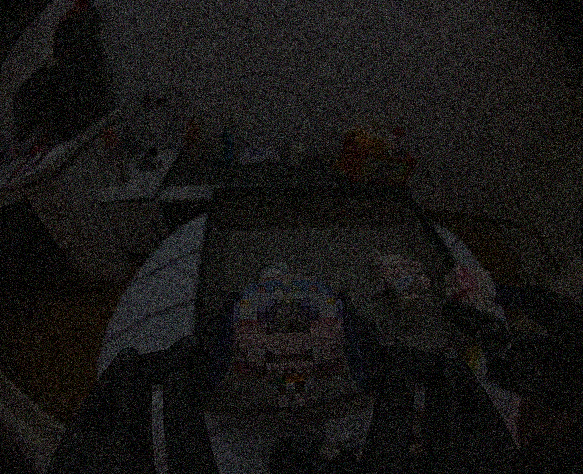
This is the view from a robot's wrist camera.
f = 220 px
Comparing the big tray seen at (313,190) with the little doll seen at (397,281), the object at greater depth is the big tray.
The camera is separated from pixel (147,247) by 0.966m.
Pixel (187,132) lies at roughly 0.826m from the camera.
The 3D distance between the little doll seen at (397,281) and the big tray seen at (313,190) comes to 0.148m.
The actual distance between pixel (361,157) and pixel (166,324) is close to 0.929m.
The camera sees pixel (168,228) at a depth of 0.909m.
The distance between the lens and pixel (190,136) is 0.844m.
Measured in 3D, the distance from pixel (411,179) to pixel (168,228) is 1.439m.
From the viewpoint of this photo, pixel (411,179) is 1.267m away.
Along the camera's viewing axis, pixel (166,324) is 0.193m out.
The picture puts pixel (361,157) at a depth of 0.880m.
